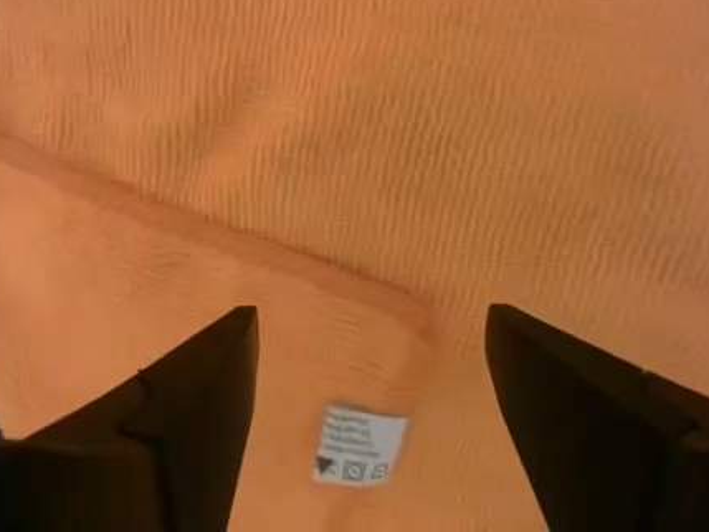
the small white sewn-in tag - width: 20 mm.
